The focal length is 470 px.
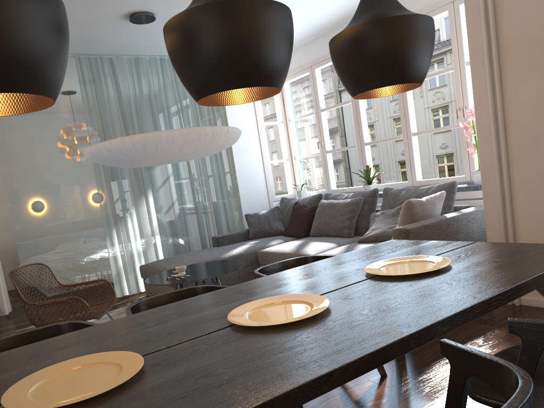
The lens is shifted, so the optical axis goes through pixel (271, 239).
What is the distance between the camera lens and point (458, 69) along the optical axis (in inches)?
172

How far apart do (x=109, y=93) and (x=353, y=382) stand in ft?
14.2

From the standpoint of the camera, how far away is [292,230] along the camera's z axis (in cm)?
545

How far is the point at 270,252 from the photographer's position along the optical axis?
4.85 m

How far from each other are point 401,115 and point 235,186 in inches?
90.7

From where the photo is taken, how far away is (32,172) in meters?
4.87

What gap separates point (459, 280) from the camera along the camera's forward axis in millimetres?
1672

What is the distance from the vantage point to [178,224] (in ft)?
19.0

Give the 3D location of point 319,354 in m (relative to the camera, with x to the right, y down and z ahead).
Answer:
(0.12, 0.29, 1.20)

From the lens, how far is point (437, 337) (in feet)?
4.27

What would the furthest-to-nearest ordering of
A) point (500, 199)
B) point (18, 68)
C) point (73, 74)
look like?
1. point (73, 74)
2. point (500, 199)
3. point (18, 68)

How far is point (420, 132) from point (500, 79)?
1.73 meters

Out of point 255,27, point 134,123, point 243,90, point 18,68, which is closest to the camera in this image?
point 18,68

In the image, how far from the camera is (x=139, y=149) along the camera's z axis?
383 centimetres

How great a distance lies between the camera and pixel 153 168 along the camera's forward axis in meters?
5.59

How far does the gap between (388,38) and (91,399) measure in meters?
1.50

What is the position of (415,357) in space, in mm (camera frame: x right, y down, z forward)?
(830, 681, 2713)

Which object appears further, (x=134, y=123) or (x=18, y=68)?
(x=134, y=123)

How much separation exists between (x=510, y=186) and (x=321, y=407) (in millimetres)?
2046

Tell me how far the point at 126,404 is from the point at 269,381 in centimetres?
33

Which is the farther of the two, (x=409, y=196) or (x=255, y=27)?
(x=409, y=196)

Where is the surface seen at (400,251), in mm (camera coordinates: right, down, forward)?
(647, 62, 2369)

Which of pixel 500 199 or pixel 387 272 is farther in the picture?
pixel 500 199
